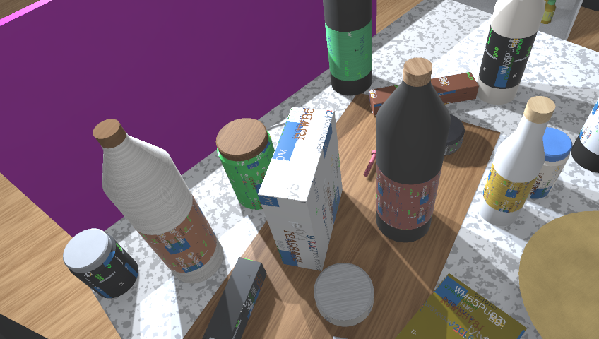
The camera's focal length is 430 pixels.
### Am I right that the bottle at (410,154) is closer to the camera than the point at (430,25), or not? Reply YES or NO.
YES.

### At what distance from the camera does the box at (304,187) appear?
Approx. 52.6 cm.

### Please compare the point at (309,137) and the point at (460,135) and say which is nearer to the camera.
The point at (309,137).

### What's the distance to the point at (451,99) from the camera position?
Approx. 83.7 cm.

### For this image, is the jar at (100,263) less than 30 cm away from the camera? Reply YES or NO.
NO.

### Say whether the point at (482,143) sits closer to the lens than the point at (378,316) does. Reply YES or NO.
NO.

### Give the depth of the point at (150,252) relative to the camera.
Approx. 72.7 cm.

